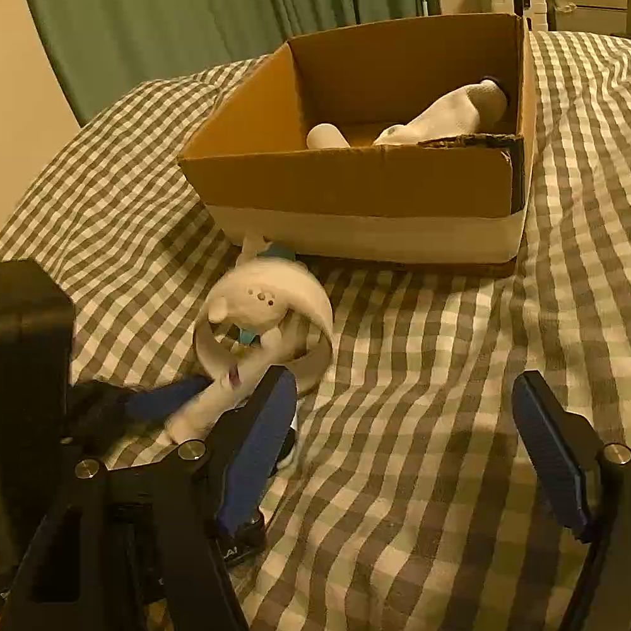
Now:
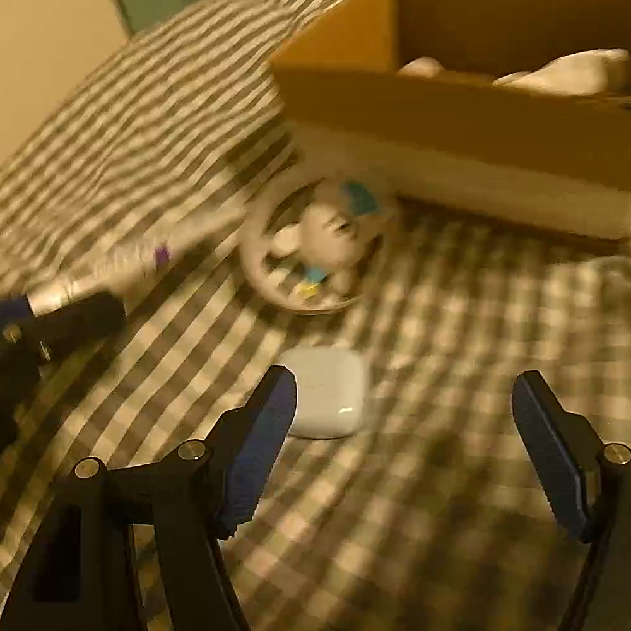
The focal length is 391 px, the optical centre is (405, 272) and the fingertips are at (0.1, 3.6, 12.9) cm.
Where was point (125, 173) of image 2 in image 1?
[80, 264]
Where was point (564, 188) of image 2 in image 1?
[447, 225]
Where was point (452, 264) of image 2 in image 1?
[360, 310]
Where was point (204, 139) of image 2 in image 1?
[145, 225]
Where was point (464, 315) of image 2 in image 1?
[369, 354]
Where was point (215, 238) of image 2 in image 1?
[160, 314]
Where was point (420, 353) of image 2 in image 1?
[334, 392]
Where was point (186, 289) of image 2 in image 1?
[141, 362]
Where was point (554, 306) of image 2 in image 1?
[448, 333]
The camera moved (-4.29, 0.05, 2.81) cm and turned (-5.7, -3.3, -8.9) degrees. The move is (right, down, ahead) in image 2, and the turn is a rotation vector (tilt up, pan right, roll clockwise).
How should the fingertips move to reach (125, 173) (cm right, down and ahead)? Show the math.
In image 1: (80, 264)
Lens distortion: too large to triangulate
Estimated depth ≈ 21.0 cm
Right of the camera ≈ -19.1 cm
Down from the camera ≈ -6.8 cm
From the fingertips = (right, down, depth) - fingertips = (-19.1, -6.8, 21.0) - (0.1, 3.6, 12.9) = (-19.2, -10.4, 8.1) cm
Between the fingers? no
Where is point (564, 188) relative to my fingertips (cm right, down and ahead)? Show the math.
In image 1: (447, 225)
Lens distortion: too large to triangulate
Estimated depth ≈ 18.0 cm
Right of the camera ≈ 7.9 cm
Down from the camera ≈ -4.2 cm
From the fingertips = (right, down, depth) - fingertips = (7.9, -4.2, 18.0) - (0.1, 3.6, 12.9) = (7.8, -7.8, 5.1) cm
Between the fingers? no
